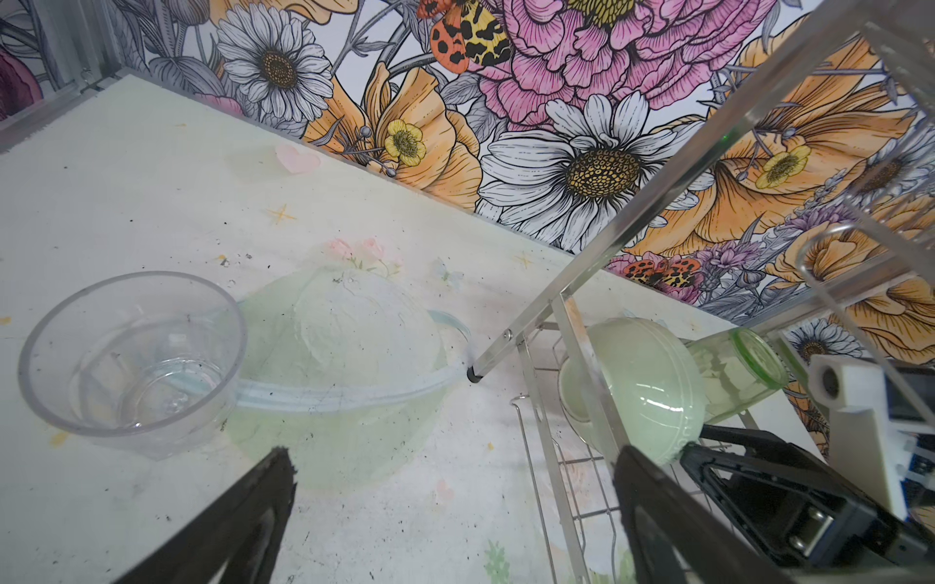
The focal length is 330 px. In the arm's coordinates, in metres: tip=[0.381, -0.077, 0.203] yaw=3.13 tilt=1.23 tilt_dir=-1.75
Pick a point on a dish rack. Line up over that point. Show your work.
Dish rack: pixel (842, 19)
Going straight down, the gripper lands at: (334, 543)
Gap right in the picture ≈ 0.113 m
Gap up in the picture ≈ 0.135 m
Picture right, in the arm's axes = (cos(yaw), sin(yaw)) = (cos(3.13), sin(3.13)) = (-1.000, 0.012)
Picture up, in the arm's axes = (-sin(yaw), cos(yaw)) = (-0.012, -1.000)
Move = gap right × picture right + gap up × picture up = 0.113 × (-1.000, 0.012) + 0.135 × (-0.012, -1.000) = (-0.115, -0.134) m
New position = tip + move = (0.381, -0.077) + (-0.115, -0.134) = (0.266, -0.211) m
Distance to move = √((-0.115)² + (-0.134)²) = 0.177 m
Lined up before the move (within 0.02 m)? 0.177 ≥ 0.02, so no
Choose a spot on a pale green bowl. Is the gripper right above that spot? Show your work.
Pale green bowl: pixel (647, 363)
Going straight down, the gripper lands at: (334, 543)
Gap right in the picture ≈ 0.184 m
Gap up in the picture ≈ 0.095 m
Picture right, in the arm's axes = (cos(yaw), sin(yaw)) = (cos(3.13), sin(3.13)) = (-1.000, 0.012)
Picture up, in the arm's axes = (-sin(yaw), cos(yaw)) = (-0.012, -1.000)
Move = gap right × picture right + gap up × picture up = 0.184 × (-1.000, 0.012) + 0.095 × (-0.012, -1.000) = (-0.185, -0.093) m
New position = tip + move = (0.381, -0.077) + (-0.185, -0.093) = (0.196, -0.170) m
Distance to move = √((-0.185)² + (-0.093)²) = 0.207 m
Lined up (within 0.02 m)? 0.207 ≥ 0.02, so no
